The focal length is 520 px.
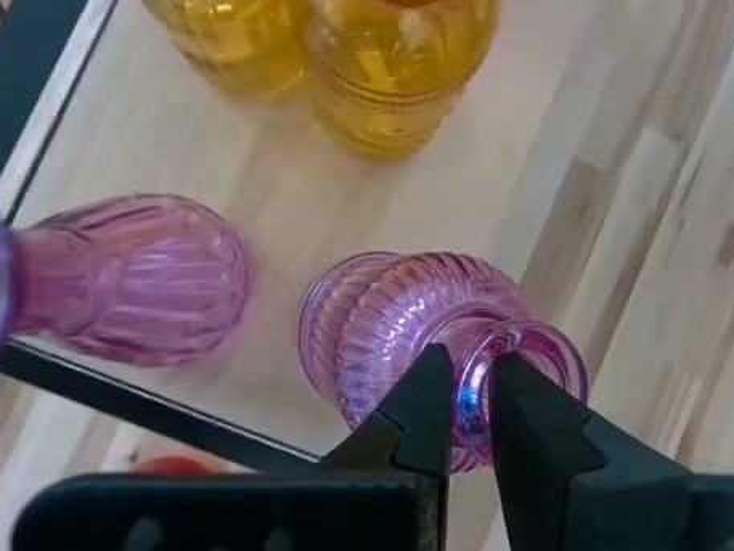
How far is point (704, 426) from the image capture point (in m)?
0.391

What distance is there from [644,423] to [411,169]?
0.300 meters

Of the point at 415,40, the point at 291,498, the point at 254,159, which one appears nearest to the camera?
the point at 291,498

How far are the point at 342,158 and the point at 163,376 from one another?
0.121 m

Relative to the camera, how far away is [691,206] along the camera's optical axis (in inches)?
15.45

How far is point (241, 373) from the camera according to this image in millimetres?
240

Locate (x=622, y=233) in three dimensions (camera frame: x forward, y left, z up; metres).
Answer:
(0.391, -0.202, 0.033)

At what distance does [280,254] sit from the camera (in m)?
0.241

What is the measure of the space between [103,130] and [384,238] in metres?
0.131

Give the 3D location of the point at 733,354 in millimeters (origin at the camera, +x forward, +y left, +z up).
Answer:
(392, -299, -65)

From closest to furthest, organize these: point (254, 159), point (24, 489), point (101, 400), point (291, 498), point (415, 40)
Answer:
point (291, 498) → point (415, 40) → point (101, 400) → point (254, 159) → point (24, 489)

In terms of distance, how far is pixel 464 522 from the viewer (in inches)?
15.24

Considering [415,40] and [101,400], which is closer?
[415,40]

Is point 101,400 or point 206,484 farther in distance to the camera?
point 101,400

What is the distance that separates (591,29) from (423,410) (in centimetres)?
41.9

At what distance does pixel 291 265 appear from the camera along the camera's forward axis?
9.48 inches

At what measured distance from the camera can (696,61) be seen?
0.394m

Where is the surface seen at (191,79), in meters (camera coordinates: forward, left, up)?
(0.241, 0.077, 0.087)

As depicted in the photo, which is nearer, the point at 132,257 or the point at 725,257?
the point at 132,257

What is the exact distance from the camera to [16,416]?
38.2cm

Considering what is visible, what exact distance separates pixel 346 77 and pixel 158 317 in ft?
0.314

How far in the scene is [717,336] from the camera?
0.392 m

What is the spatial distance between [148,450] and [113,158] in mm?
229
